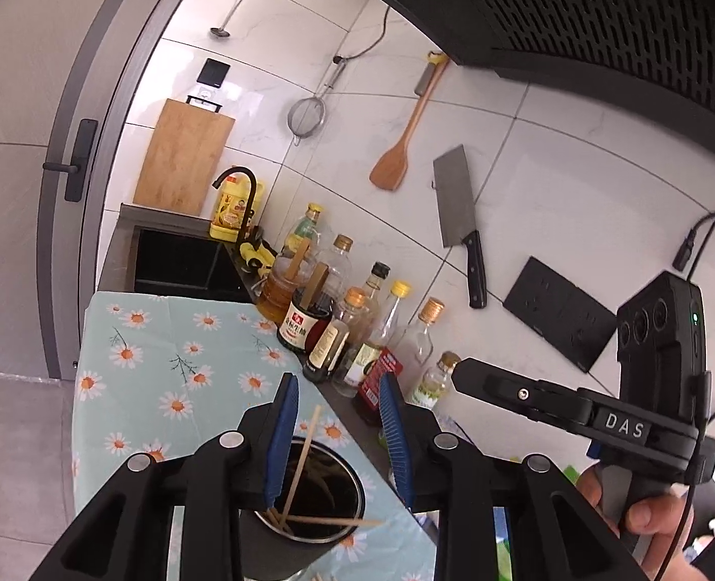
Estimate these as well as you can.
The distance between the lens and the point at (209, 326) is 58.5 cm.
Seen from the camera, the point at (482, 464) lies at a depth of 6.6 cm.
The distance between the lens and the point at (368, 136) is 72.6 cm.
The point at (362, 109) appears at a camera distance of 76.1 cm.
